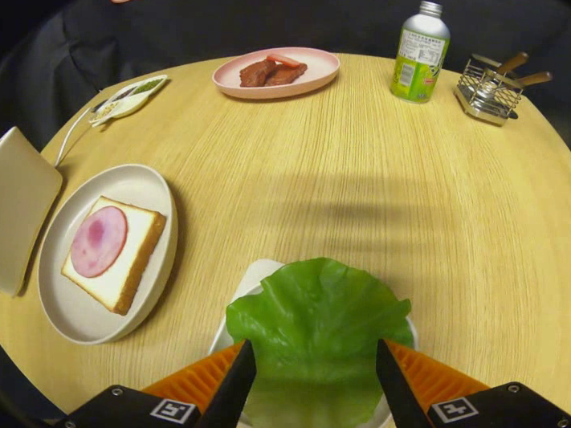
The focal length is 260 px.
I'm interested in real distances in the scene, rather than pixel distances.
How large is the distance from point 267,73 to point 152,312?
0.375 meters

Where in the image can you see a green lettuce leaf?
[315,327]

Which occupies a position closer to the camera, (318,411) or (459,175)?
(318,411)

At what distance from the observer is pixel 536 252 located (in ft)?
0.557

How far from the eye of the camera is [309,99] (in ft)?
1.099

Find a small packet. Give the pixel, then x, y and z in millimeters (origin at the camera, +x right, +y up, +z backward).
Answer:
(128, 99), at (-330, 278, -421)

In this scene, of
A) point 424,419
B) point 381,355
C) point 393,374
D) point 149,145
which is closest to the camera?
point 424,419

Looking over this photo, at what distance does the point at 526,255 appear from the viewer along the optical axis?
0.560 feet

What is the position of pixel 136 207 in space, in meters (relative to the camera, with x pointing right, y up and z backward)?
(-0.145, 0.011, -0.228)

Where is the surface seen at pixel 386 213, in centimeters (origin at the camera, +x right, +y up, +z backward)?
(8.7, 0.2, -21.6)

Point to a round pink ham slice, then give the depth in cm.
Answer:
(99, 240), 20.7 cm

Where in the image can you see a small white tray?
[256,275]

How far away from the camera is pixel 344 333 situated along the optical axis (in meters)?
0.133

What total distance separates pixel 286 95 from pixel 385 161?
17.5 centimetres

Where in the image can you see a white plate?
[74,311]

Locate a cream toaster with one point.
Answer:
[4, 210]

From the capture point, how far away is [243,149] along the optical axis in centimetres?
28.6

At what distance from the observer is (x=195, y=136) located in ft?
1.041

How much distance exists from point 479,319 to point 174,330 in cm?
24.7

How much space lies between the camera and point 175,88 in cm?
43.4

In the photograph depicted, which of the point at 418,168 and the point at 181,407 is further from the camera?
the point at 418,168

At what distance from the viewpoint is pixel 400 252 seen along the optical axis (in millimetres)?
194

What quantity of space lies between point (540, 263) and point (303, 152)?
0.927ft
